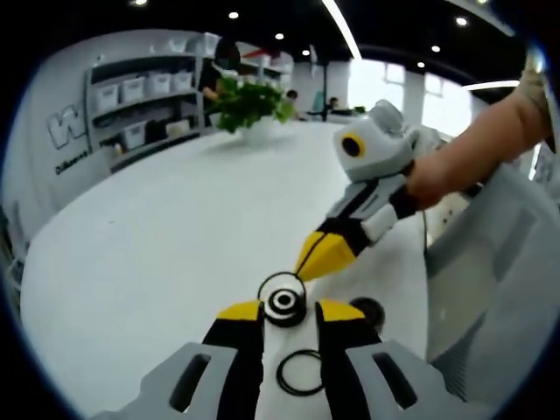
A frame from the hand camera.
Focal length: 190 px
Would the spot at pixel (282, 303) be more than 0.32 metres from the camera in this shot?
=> No.
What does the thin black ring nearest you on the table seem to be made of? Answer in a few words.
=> Rubber, by the look of it
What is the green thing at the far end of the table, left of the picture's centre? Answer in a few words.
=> A leafy potted plant
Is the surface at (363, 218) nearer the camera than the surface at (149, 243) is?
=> Yes.
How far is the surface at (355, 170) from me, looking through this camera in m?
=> Around 0.187 metres.
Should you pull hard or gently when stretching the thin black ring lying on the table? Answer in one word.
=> Gently
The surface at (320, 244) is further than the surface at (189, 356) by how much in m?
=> Around 0.104 metres.
